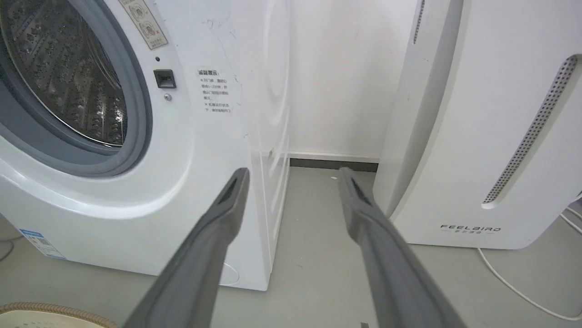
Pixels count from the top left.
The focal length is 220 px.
1. Which is at a greater distance from the camera, the spot at pixel (x=373, y=154) or the white slanted FEELBIRD appliance at (x=477, y=136)? Tell me briefly.
The spot at pixel (x=373, y=154), by depth.
2. Camera distance of the spot at pixel (x=282, y=16), in mm? No need to be exact. Answer in a sentence.
The spot at pixel (x=282, y=16) sits about 486 mm away.
3. what's the real distance the white slanted FEELBIRD appliance at (x=477, y=136) to the spot at pixel (x=373, y=154)
(Unit: mm) No need to be exact. Tell me briefly.
approx 446 mm
4. Figure out the depth difference between the spot at pixel (x=297, y=117) and the closer spot at pixel (x=480, y=289)
(Unit: mm) No need to be exact. Tell me briefly.
by 287 mm
5. Measure the straight-line distance from the spot at pixel (x=480, y=289) to the spot at pixel (x=297, y=117). (Unit: mm) No need to be exact. Tell me briefly.
Somewhere around 701 mm.
6. Camera distance of the spot at pixel (x=56, y=89), in mm? No need to be exact. Answer in a sentence.
It's about 445 mm away.
7. Where along the depth axis is the spot at pixel (x=295, y=175), counting from the camera, in mm? No need to be exact. Answer in a sentence.
I'd estimate 891 mm.
8. How far does the spot at pixel (x=282, y=16) sit from the spot at pixel (x=295, y=175), in mm? No need to be exact. Tell me briefly.
Roughly 549 mm in a straight line.
